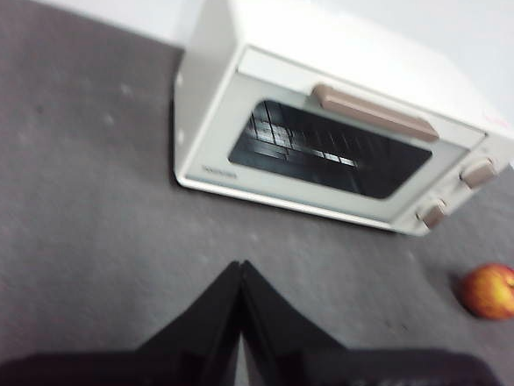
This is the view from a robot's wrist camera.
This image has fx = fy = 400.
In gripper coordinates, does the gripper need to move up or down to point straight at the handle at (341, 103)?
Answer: You'd move up.
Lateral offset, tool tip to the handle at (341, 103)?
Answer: Roughly 89 millimetres right for the handle at (341, 103).
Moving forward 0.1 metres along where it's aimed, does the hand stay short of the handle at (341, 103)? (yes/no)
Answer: yes
